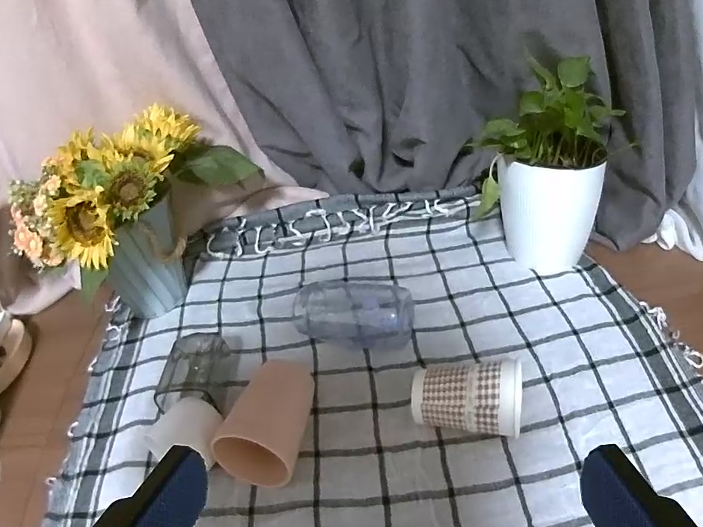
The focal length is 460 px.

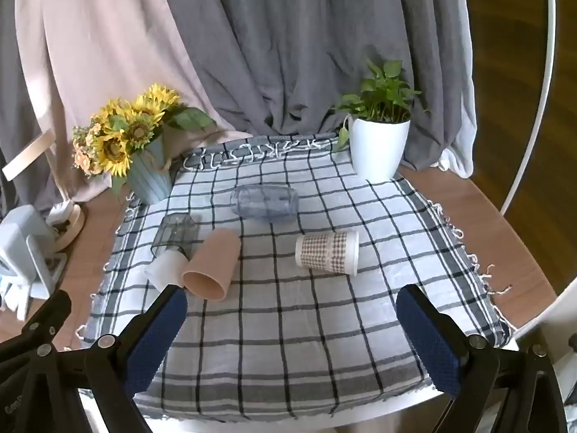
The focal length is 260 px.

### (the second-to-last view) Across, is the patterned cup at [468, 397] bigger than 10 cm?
No.

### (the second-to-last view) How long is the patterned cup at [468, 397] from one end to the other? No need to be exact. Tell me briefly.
Estimated 9 cm.

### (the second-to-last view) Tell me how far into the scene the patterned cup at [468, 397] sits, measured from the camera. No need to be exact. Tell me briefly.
Close to 37 cm.

